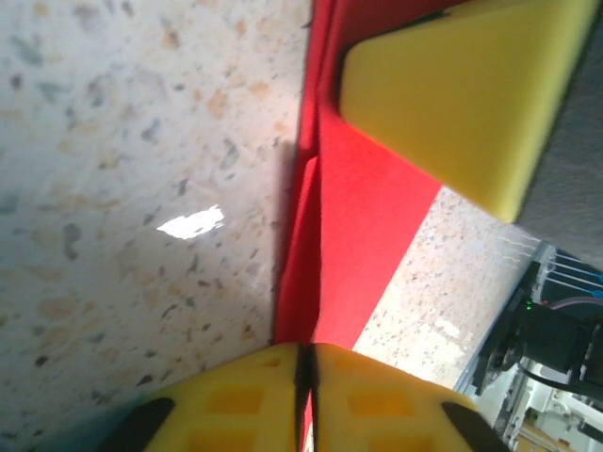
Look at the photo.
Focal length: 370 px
delta depth pixel (455, 236) vs pixel (391, 275)? No need to be exact.
Answer:
0.05 meters
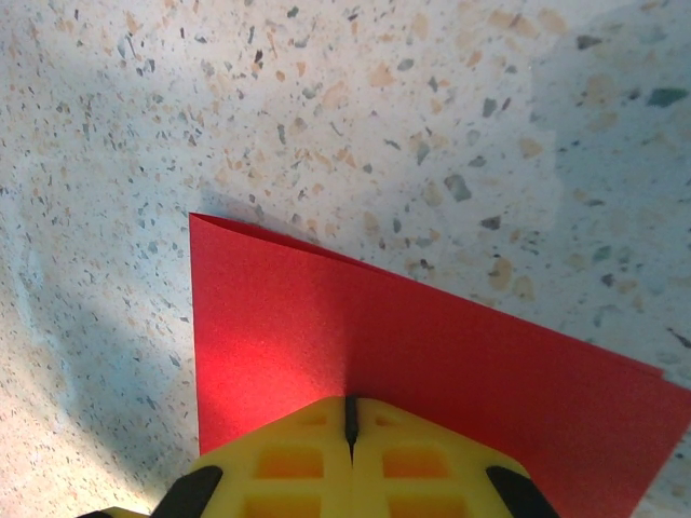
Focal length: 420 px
delta depth pixel (122, 292) vs pixel (340, 323)? No need to be exact.
Answer:
0.04 meters
